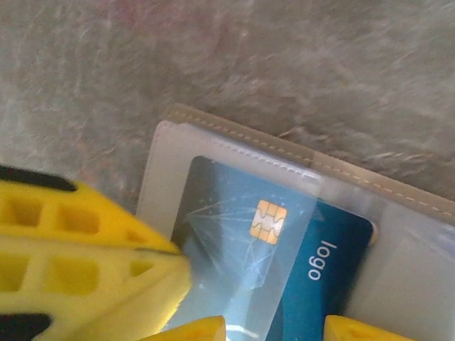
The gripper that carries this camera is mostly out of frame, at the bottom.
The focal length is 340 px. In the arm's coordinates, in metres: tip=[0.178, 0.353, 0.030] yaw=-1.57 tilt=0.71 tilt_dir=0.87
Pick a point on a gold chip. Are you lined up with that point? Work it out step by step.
Gold chip: pixel (270, 221)
Going straight down, the gripper lands at: (282, 328)
Gap right in the image ≈ -0.003 m
Gap up in the image ≈ 0.031 m
Image right, in the arm's axes = (cos(yaw), sin(yaw)) = (cos(-1.57), sin(-1.57)) = (0.001, -1.000)
Image up, in the arm's axes = (-sin(yaw), cos(yaw)) = (1.000, 0.001)
Move = gap right × image right + gap up × image up = -0.003 × (0.001, -1.000) + 0.031 × (1.000, 0.001) = (0.031, 0.003) m
New position = tip + move = (0.178, 0.353) + (0.031, 0.003) = (0.209, 0.356) m
Distance to move = √(0.031² + 0.003²) = 0.031 m
Lined up (within 0.02 m)? 0.031 ≥ 0.02, so no
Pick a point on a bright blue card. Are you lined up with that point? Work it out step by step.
Bright blue card: pixel (297, 260)
Going straight down, the gripper lands at: (282, 328)
Gap right in the image ≈ 0.005 m
Gap up in the image ≈ 0.020 m
Image right, in the arm's axes = (cos(yaw), sin(yaw)) = (cos(-1.57), sin(-1.57)) = (0.001, -1.000)
Image up, in the arm's axes = (-sin(yaw), cos(yaw)) = (1.000, 0.001)
Move = gap right × image right + gap up × image up = 0.005 × (0.001, -1.000) + 0.020 × (1.000, 0.001) = (0.020, -0.005) m
New position = tip + move = (0.178, 0.353) + (0.020, -0.005) = (0.198, 0.348) m
Distance to move = √(0.020² + (-0.005)²) = 0.021 m
Lined up (within 0.02 m)? 0.021 ≥ 0.02, so no
